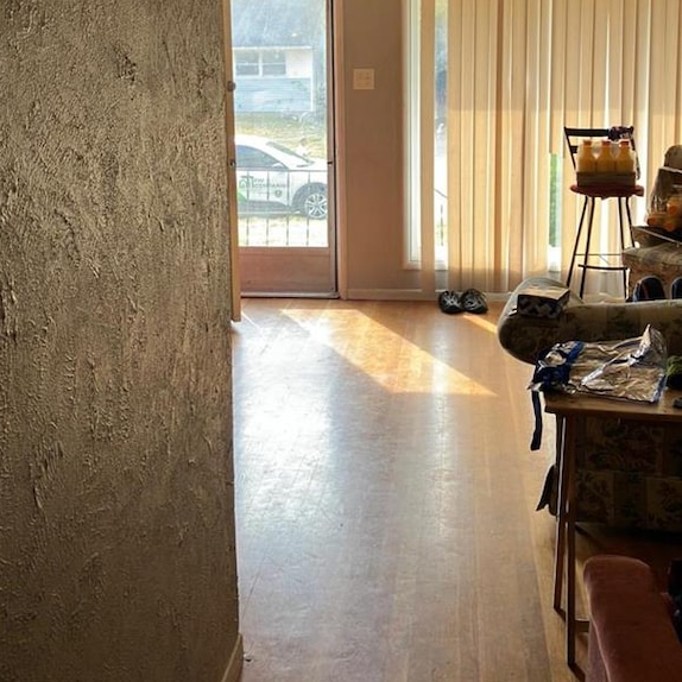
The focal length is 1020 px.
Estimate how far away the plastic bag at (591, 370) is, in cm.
269.7
